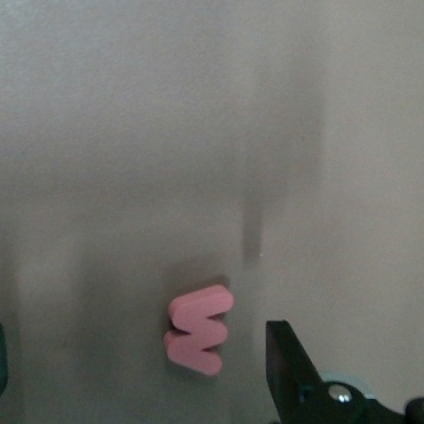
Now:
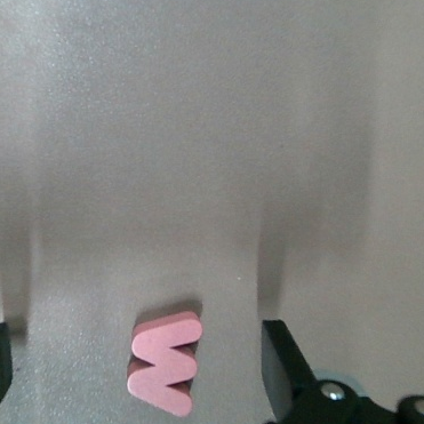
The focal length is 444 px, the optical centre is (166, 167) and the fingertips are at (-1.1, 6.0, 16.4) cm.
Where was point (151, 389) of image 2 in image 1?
[187, 354]
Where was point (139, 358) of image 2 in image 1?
[177, 327]
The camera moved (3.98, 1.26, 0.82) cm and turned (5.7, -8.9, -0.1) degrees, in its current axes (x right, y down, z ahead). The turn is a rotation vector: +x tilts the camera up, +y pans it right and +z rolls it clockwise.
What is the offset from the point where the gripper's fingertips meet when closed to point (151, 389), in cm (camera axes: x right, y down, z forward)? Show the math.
Same point in image 1: (187, 354)
Lens distortion: small
Without the rotation = (187, 354) rotated by (-5.7, 8.9, 0.1) degrees = (260, 413)
Disparity in x = 260 − 151 = 109 px
Pixels from centre = 260 − 166 = 94 px
Depth = (focal length × move right − pixels from centre × move ahead) / disparity = (444 × 3.98 − 94 × 0.82) / 109 = (1767.12 − 77.08) / 109 = 1690.04 / 109 = 15.5 cm
Right of the camera = (x − centre x) × depth / focal length = (151 − 166) × 15.5 / 444 = -0.5 cm
Down from the camera = (y − centre y) × depth / focal length = (389 − 167) × 15.5 / 444 = 7.8 cm
Offset = (right, down, depth) − fingertips = (-0.5, 7.8, 15.5) − (-1.1, 6.0, 16.4) = (0.6, 1.8, -0.9) cm
Would closing now pinch that exact spot? maybe
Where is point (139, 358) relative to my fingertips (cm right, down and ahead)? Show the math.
Same point in image 1: (177, 327)
Lens distortion: small
Without the rotation = (177, 327) rotated by (-5.7, 8.9, 0.1) degrees = (249, 382)
Disparity in x = 249 − 139 = 110 px
Pixels from centre = 249 − 166 = 83 px
Depth = (focal length × move right − pixels from centre × move ahead) / disparity = (444 × 3.98 − 83 × 0.82) / 110 = (1767.12 − 68.06) / 110 = 1699.06 / 110 = 15.4 cm
Right of the camera = (x − centre x) × depth / focal length = (139 − 166) × 15.4 / 444 = -0.9 cm
Down from the camera = (y − centre y) × depth / focal length = (358 − 167) × 15.4 / 444 = 6.6 cm
Offset = (right, down, depth) − fingertips = (-0.9, 6.6, 15.4) − (-1.1, 6.0, 16.4) = (0.2, 0.6, -1.0) cm
Would closing now pinch that exact spot? yes
